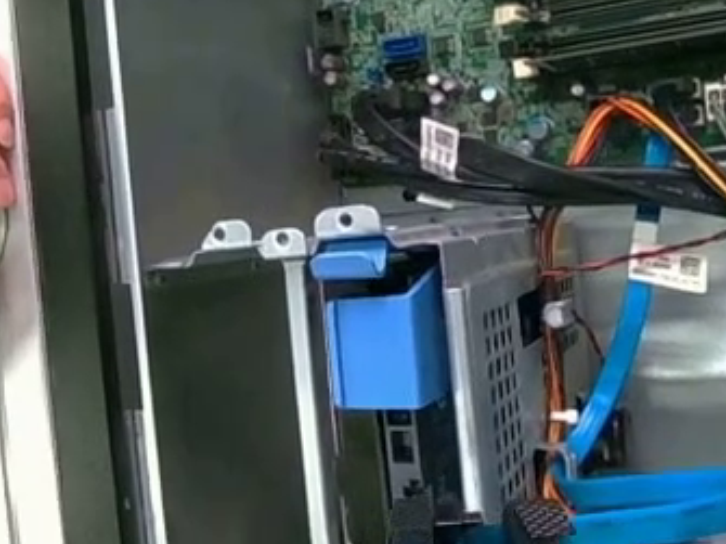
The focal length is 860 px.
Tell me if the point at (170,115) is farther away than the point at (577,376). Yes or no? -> no
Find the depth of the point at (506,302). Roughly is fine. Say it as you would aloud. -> twenty-four centimetres
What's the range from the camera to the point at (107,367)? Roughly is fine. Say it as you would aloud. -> twenty-two centimetres
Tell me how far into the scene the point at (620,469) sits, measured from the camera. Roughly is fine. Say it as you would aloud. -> thirty-one centimetres
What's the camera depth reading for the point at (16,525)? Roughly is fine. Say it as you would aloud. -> fifty centimetres
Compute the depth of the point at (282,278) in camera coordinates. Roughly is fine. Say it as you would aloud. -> thirty-three centimetres
